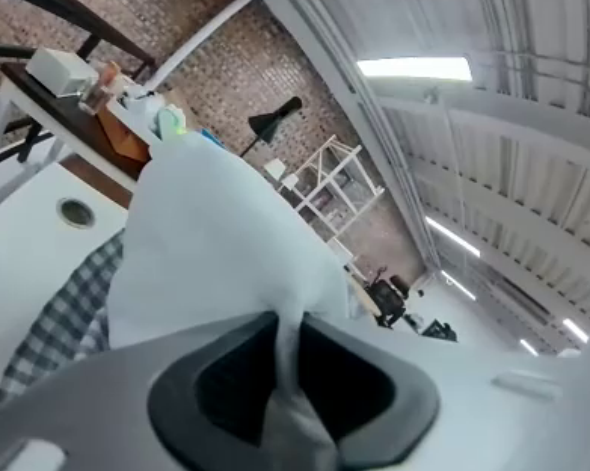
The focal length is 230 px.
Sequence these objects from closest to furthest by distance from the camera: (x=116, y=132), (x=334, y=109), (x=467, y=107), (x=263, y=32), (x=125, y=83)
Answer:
(x=116, y=132) → (x=125, y=83) → (x=467, y=107) → (x=263, y=32) → (x=334, y=109)

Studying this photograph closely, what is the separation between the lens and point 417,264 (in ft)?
20.56

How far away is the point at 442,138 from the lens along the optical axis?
266.4 centimetres

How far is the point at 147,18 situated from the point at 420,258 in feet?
24.73

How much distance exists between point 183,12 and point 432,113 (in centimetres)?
296.2

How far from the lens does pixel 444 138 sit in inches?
104.07

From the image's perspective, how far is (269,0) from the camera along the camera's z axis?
1.82 metres

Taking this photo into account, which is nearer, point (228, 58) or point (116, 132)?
point (116, 132)

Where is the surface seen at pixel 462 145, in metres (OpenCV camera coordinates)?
(2.228, -1.104, 2.498)

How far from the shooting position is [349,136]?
3.33 meters

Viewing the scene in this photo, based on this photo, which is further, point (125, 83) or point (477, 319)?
point (477, 319)

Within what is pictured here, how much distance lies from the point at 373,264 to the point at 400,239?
91.0cm

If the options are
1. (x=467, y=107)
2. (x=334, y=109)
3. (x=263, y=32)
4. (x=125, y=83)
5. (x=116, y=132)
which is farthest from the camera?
(x=334, y=109)

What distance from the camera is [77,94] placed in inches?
17.39

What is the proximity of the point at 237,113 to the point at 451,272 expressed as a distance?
581.1 centimetres

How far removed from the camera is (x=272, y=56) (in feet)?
7.42

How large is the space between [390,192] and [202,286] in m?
4.73

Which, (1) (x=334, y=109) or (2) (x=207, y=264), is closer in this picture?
(2) (x=207, y=264)

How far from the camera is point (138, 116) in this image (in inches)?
18.61

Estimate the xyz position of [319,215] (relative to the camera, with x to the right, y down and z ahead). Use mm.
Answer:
(335, -278, 3128)

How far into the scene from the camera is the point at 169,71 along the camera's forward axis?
1.82m

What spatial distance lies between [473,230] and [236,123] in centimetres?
465.6

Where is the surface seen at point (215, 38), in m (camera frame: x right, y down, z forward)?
(-0.886, -2.193, 1.896)
